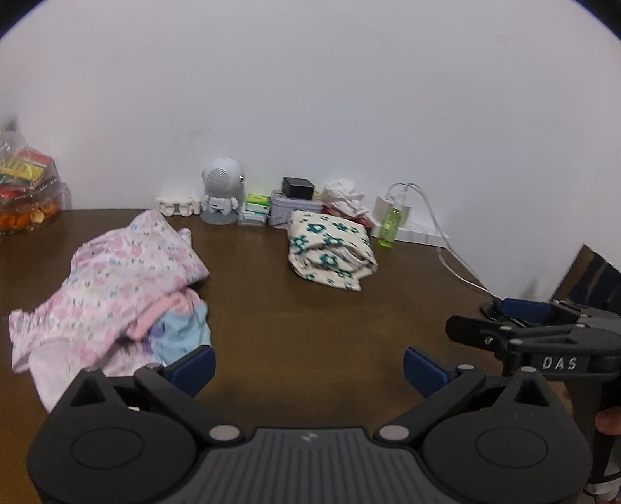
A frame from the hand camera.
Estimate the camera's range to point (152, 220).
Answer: around 35.4 cm
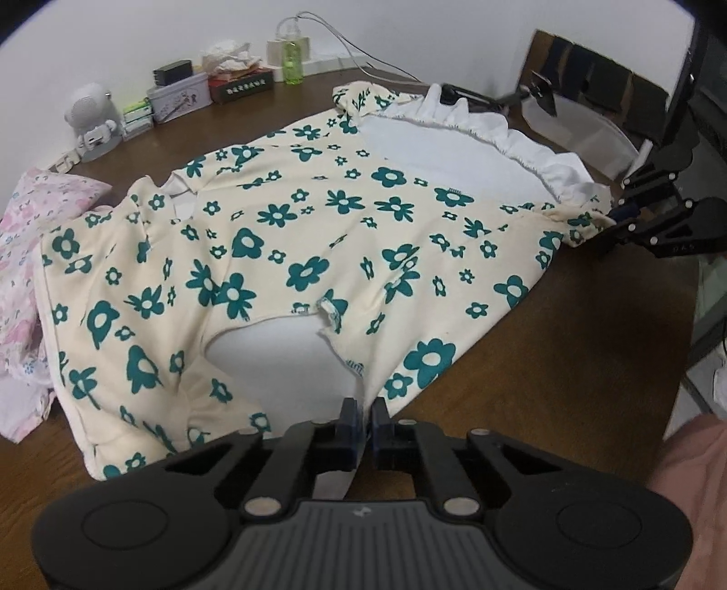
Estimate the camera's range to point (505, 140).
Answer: around 33.7 cm
